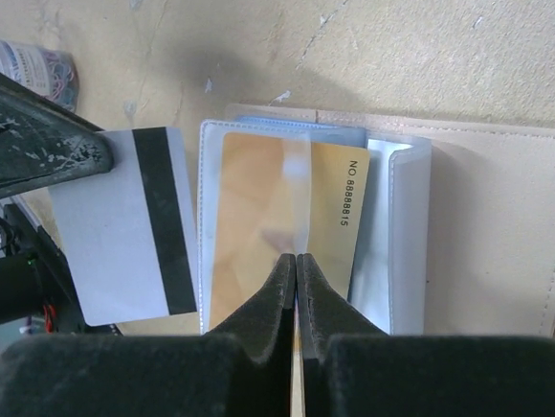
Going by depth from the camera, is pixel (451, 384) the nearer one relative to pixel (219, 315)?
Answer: yes
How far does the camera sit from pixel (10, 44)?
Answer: 0.304m
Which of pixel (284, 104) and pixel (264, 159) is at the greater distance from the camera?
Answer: pixel (284, 104)
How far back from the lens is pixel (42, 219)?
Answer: 0.432m
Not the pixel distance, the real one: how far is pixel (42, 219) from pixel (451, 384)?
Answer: 0.473m
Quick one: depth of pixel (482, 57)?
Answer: 0.132m
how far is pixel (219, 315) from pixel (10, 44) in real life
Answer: 0.267m
